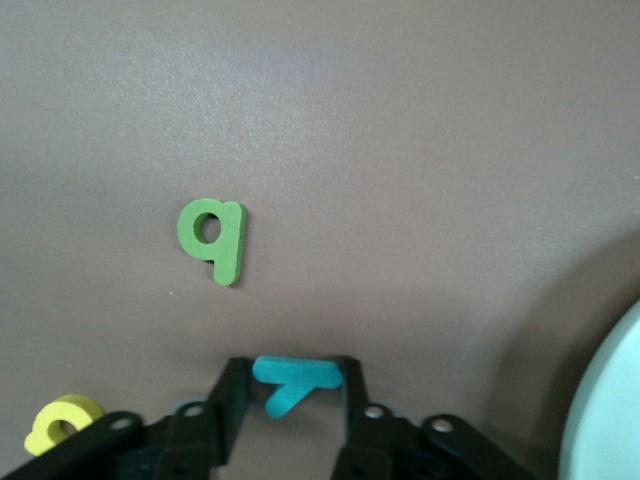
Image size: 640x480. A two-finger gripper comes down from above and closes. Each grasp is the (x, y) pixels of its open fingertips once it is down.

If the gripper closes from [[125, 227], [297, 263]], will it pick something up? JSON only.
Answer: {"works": true}

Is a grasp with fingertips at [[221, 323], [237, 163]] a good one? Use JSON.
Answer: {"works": true}

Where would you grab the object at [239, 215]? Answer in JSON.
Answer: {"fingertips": [[153, 236], [270, 247]]}

